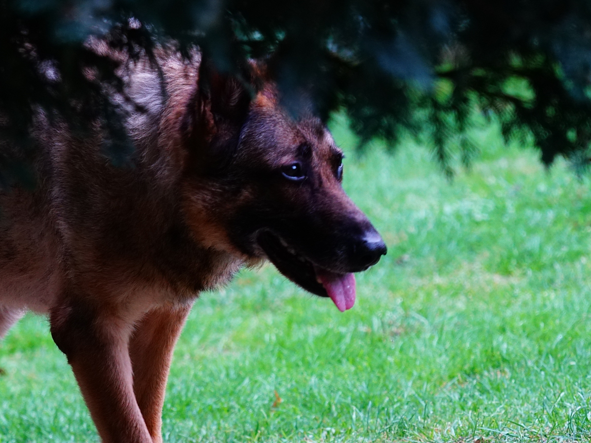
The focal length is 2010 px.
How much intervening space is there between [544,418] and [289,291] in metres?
9.44

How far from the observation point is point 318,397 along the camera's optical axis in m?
11.9

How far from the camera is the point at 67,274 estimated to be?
880 cm

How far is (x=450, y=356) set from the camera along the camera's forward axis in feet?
41.4

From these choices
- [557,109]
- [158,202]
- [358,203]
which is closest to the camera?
[557,109]

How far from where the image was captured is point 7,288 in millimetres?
9683

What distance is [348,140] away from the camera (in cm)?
2299

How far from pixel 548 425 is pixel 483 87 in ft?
12.9

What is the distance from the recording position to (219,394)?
13117mm

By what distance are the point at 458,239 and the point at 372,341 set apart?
525 centimetres

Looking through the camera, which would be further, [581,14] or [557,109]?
[557,109]

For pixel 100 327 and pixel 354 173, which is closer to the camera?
pixel 100 327

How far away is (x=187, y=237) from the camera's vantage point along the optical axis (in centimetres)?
868

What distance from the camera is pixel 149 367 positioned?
389 inches

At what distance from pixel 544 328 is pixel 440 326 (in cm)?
149

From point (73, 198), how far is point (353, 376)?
163 inches

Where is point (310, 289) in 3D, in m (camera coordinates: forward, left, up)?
(8.38, -0.06, -0.28)

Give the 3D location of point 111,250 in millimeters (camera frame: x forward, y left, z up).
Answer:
(8669, 798, -124)

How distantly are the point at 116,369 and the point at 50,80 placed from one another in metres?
2.88

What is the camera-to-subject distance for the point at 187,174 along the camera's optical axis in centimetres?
849

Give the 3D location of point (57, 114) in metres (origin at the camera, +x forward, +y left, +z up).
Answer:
(6.35, 0.75, 0.34)

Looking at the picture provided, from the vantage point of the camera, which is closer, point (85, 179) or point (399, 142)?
point (399, 142)

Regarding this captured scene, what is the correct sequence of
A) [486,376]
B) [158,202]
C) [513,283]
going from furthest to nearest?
[513,283]
[486,376]
[158,202]
